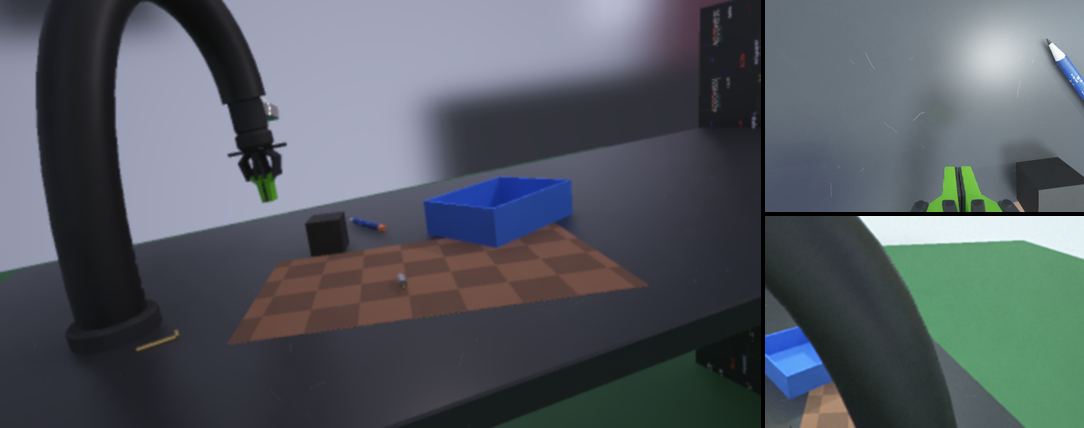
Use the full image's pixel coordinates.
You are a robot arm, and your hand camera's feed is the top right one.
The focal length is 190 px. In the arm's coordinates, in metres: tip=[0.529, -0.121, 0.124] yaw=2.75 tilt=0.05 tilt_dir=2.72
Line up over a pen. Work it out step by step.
Pen: pixel (1081, 86)
Going straight down, the gripper lands at: (949, 140)
Error right in the picture ≈ 0.134 m
Error up in the picture ≈ 0.056 m
Picture right, in the arm's axes = (cos(yaw), sin(yaw)) = (cos(2.75), sin(2.75)) = (-0.924, 0.382)
Picture up, in the arm's axes = (-sin(yaw), cos(yaw)) = (-0.382, -0.924)
Move = error right * picture right + error up * picture up = 0.134 * (-0.924, 0.382) + 0.056 * (-0.382, -0.924) = (-0.145, -0.001) m
New position = tip + move = (0.529, -0.121) + (-0.145, -0.001) = (0.384, -0.122) m
Distance to move = sqrt((-0.145)^2 + (-0.001)^2) = 0.145 m
Lined up to begin with (within 0.02 m)? 0.145 >= 0.02, so no
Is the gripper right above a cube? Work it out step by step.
Cube: pixel (1053, 194)
Going straight down, the gripper lands at: (949, 140)
Error right in the picture ≈ 0.091 m
Error up in the picture ≈ -0.037 m
Picture right, in the arm's axes = (cos(yaw), sin(yaw)) = (cos(2.75), sin(2.75)) = (-0.924, 0.382)
Picture up, in the arm's axes = (-sin(yaw), cos(yaw)) = (-0.382, -0.924)
Move = error right * picture right + error up * picture up = 0.091 * (-0.924, 0.382) + (-0.037) * (-0.382, -0.924) = (-0.070, 0.069) m
New position = tip + move = (0.529, -0.121) + (-0.070, 0.069) = (0.459, -0.052) m
Distance to move = sqrt((-0.070)^2 + 0.069^2) = 0.098 m
Lined up (within 0.02 m)? 0.098 >= 0.02, so no
